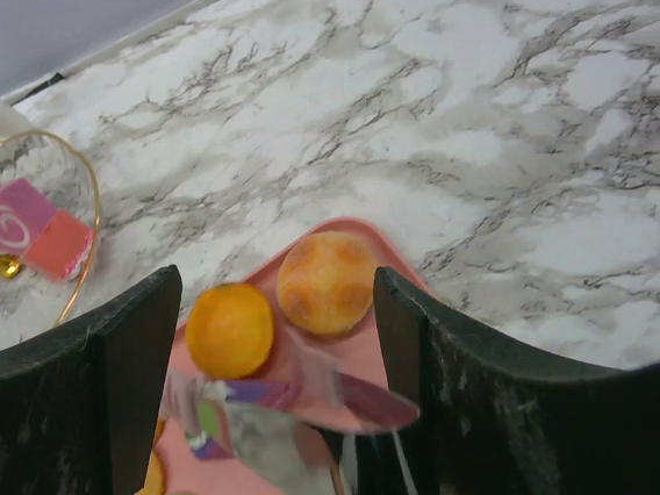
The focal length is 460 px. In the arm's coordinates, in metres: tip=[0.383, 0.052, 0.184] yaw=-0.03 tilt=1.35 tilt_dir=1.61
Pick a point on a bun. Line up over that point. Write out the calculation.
Bun: at (325, 274)
Spot straight below the gripper: (358, 362)
Offset right in the picture ≈ -0.010 m
Offset up in the picture ≈ 0.047 m
Picture right, in the arm's axes = (cos(yaw), sin(yaw)) = (cos(-0.03), sin(-0.03)) = (1.000, -0.030)
Picture up, in the arm's axes = (-sin(yaw), cos(yaw)) = (0.030, 1.000)
Move = offset right × picture right + offset up × picture up = -0.010 × (1.000, -0.030) + 0.047 × (0.030, 1.000) = (-0.009, 0.047) m
Goal = tip + move = (0.383, 0.052) + (-0.009, 0.047) = (0.374, 0.099) m
Distance to move = √((-0.009)² + 0.047²) = 0.048 m
Lined up already (within 0.02 m)? 0.048 ≥ 0.02, so no
